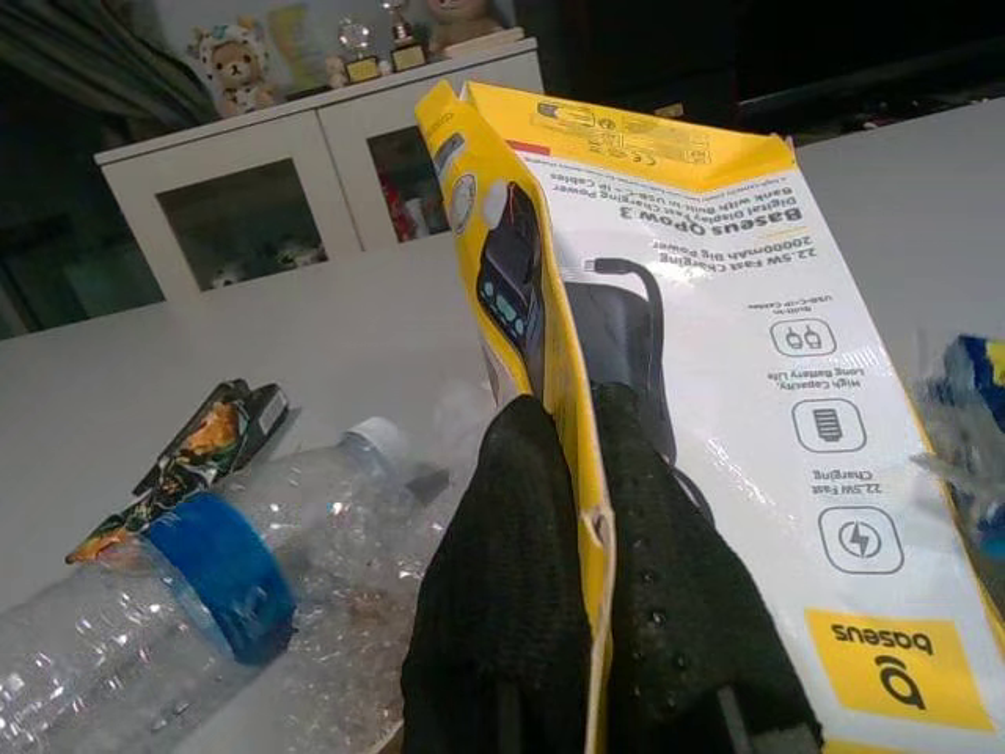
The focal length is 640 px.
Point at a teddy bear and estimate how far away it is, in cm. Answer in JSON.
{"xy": [231, 54], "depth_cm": 119.1}
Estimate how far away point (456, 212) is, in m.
0.137
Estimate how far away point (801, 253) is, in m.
0.153
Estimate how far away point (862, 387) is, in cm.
13.1
